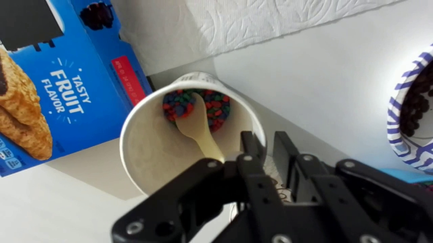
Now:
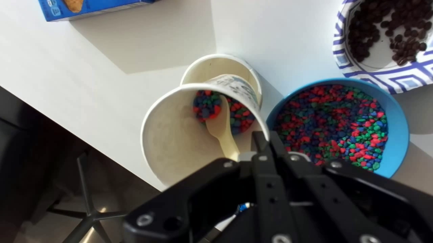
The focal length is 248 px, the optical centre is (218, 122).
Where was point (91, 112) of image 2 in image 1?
out of view
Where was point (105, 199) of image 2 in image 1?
out of view
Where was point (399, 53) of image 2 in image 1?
out of view
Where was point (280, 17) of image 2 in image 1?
[312, 104]
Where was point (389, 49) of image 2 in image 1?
out of view
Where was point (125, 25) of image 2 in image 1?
[113, 147]
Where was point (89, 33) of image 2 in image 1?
[64, 165]
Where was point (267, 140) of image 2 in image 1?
on the gripper
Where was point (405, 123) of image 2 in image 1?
out of view
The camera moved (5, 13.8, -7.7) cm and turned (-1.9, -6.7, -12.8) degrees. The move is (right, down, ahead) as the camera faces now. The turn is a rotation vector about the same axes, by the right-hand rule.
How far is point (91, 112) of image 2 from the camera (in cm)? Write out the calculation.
Same point in image 1: out of view, so can't triangulate
Depth by eye ≈ 43.1 cm
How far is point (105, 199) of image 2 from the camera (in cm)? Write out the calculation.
Same point in image 1: out of view, so can't triangulate
Depth by eye ≈ 169.6 cm
